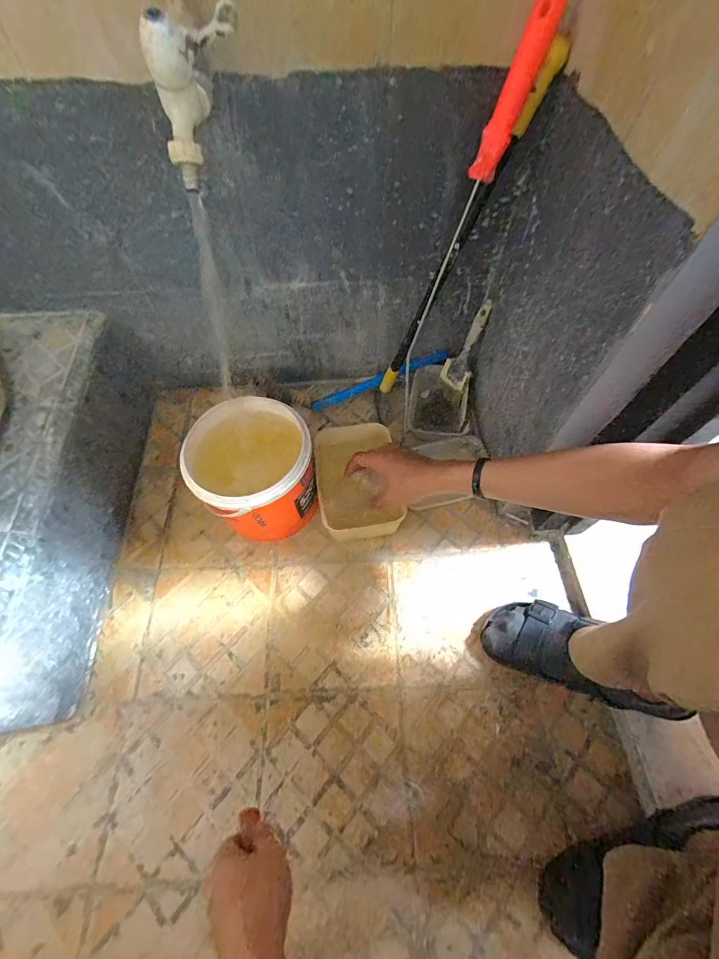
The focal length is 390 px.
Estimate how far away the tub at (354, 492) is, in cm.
66.9
